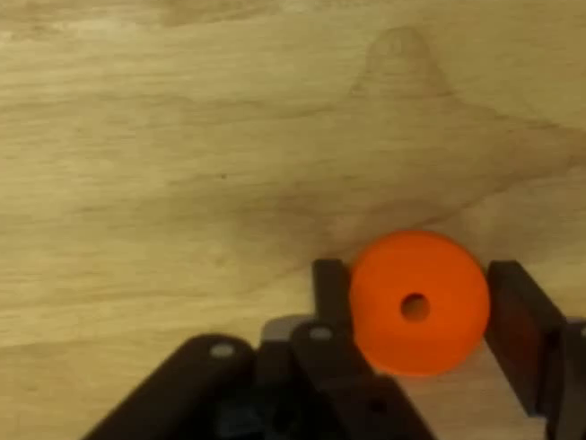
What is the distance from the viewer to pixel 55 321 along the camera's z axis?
17.4cm

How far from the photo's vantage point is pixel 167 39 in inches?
6.56

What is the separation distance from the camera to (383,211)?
0.170 m

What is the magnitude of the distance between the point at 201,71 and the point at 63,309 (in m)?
0.072

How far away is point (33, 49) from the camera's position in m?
0.167

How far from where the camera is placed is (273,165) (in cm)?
16.9

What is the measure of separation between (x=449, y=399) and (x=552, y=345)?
2.07 inches

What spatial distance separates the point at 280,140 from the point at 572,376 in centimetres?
9.0

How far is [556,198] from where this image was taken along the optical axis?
0.557 feet

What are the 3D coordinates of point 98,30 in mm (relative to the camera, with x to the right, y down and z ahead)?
(-49, -48, 166)

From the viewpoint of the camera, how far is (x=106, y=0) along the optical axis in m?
0.166

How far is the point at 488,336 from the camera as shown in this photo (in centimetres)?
16.5

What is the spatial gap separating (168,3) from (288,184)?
0.054 metres

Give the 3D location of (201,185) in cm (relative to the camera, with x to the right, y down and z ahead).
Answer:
(-2.4, -0.9, 17.0)

